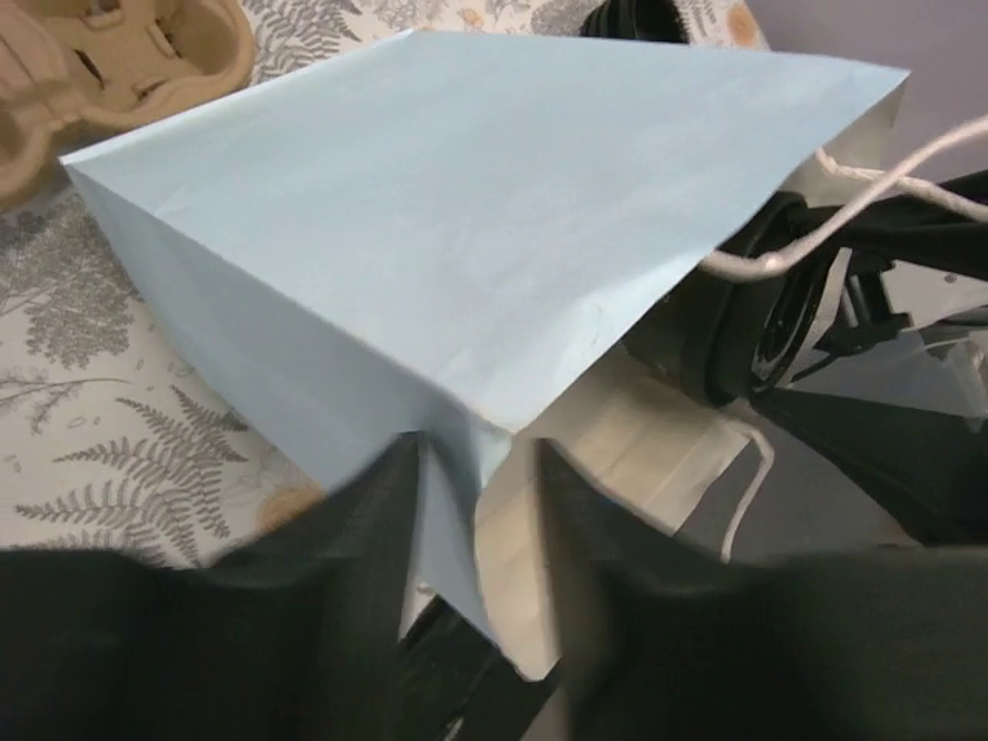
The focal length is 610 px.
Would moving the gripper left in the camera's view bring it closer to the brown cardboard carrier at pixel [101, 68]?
Yes.
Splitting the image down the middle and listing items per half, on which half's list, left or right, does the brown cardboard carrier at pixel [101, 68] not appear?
Right.
